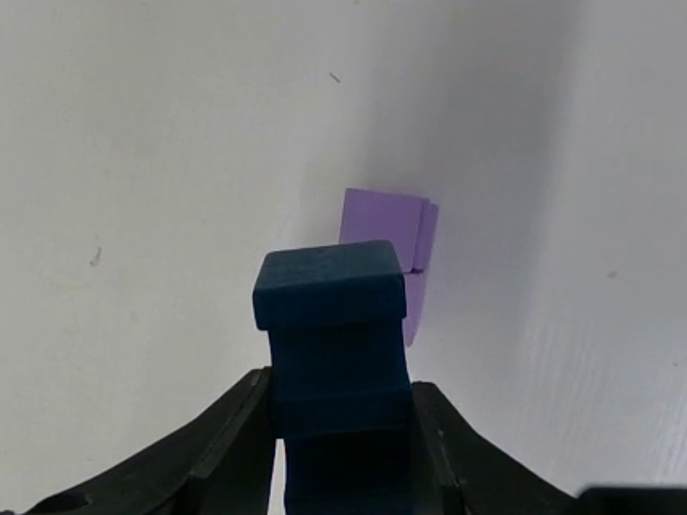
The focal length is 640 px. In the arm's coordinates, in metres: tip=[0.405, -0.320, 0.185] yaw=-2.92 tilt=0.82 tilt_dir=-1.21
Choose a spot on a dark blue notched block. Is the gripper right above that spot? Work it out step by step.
Dark blue notched block: pixel (329, 284)
Where the gripper would land: (341, 392)
Offset right in the picture ≈ 0.002 m
Offset up in the picture ≈ 0.025 m
Picture right, in the arm's axes = (cos(yaw), sin(yaw)) = (cos(-2.92), sin(-2.92)) = (-0.976, -0.220)
Picture up, in the arm's axes = (-sin(yaw), cos(yaw)) = (0.220, -0.976)
Move = offset right × picture right + offset up × picture up = 0.002 × (-0.976, -0.220) + 0.025 × (0.220, -0.976) = (0.004, -0.025) m
Goal = tip + move = (0.405, -0.320) + (0.004, -0.025) = (0.409, -0.345) m
Distance to move = √(0.004² + (-0.025)²) = 0.025 m
Lined up (within 0.02 m)? 0.025 ≥ 0.02, so no
